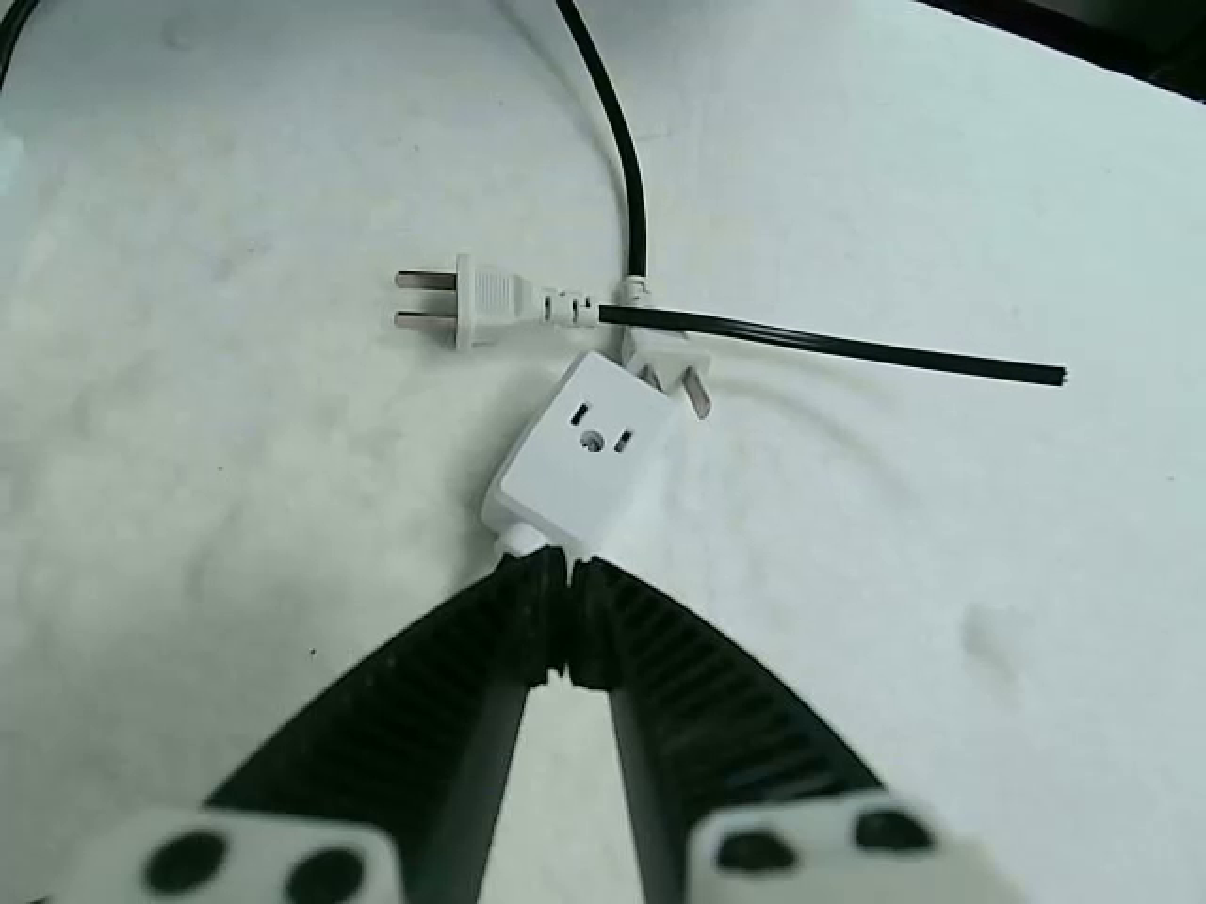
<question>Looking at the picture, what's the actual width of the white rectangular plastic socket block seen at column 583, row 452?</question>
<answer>about 0.032 metres</answer>
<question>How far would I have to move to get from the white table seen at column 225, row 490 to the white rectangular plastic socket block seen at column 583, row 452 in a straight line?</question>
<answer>about 0.088 metres</answer>
